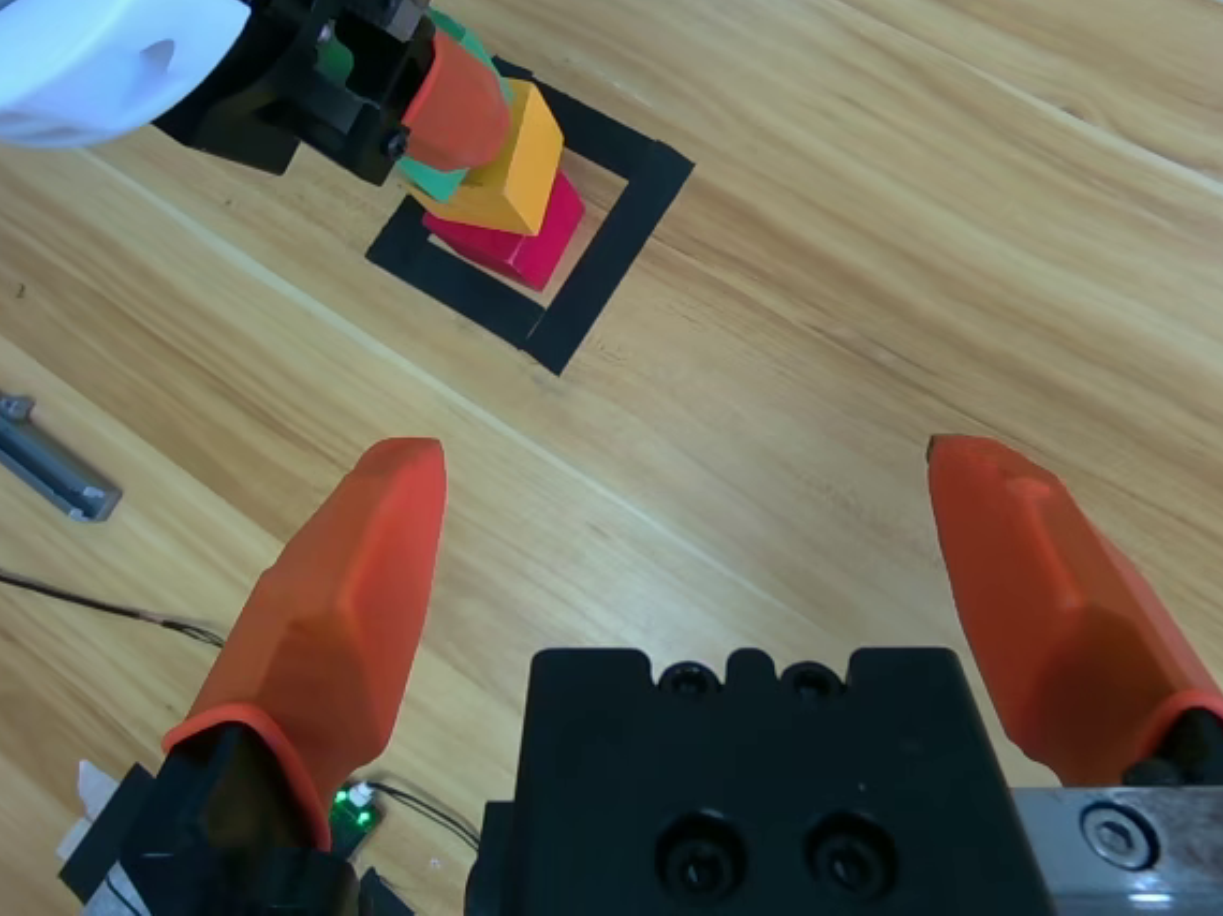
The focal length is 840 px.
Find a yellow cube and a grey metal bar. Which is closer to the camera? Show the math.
Yellow cube: at (516, 157), depth ≈ 26.5 cm
Grey metal bar: at (46, 458), depth ≈ 35.3 cm
Depths: 26.5 < 35.3
Closer: yellow cube
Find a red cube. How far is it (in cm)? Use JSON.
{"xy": [516, 245], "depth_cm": 30.8}
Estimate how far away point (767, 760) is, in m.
0.072
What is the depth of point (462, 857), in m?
0.319
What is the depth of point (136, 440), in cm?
36.2
